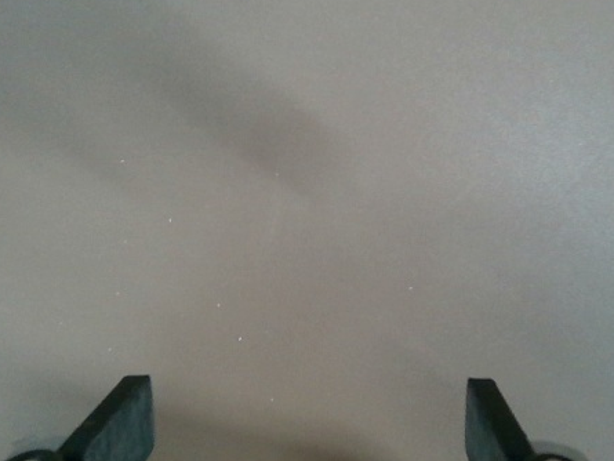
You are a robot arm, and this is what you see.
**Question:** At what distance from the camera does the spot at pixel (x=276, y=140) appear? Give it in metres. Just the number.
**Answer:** 0.295

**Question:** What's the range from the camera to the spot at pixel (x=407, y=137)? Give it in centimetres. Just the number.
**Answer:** 28.7

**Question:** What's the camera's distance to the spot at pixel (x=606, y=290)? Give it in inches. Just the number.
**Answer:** 12.0

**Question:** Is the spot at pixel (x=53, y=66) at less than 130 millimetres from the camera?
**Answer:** Nope.

